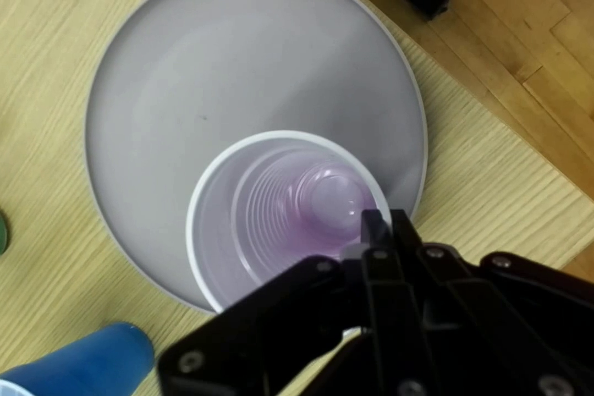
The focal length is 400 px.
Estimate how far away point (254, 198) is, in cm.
20.8
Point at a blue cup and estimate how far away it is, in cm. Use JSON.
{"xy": [102, 364], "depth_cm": 29.9}
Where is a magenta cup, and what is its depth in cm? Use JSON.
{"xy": [285, 191], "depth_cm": 23.3}
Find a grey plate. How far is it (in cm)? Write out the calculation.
Location: (229, 69)
Endpoints: (94, 196), (398, 49)
Apparent size = sqrt((398 - 94)**2 + (196 - 49)**2) = 338 px
Real size ~ 26.4 cm
Distance = focal length * real size / apparent size = 400 * 26.4 / 338 = 31.2 cm
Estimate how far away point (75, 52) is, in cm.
33.0
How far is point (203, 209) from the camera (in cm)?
17.8
